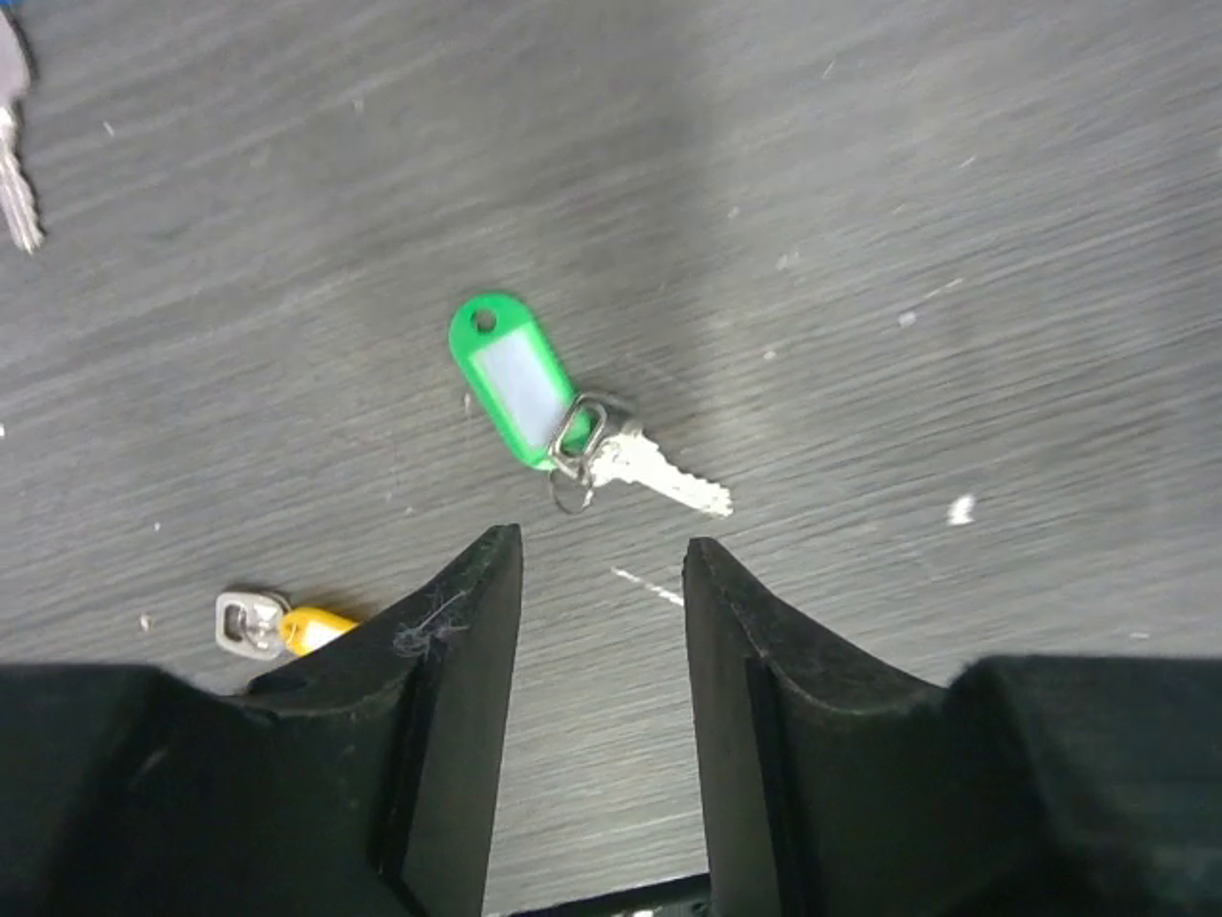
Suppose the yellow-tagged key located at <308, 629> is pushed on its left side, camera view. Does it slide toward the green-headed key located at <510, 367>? Yes.
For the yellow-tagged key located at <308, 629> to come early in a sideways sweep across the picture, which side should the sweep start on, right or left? Left.
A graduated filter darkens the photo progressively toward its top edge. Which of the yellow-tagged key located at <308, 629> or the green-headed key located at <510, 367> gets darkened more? The green-headed key.
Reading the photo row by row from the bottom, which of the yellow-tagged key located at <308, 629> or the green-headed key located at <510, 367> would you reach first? The yellow-tagged key.
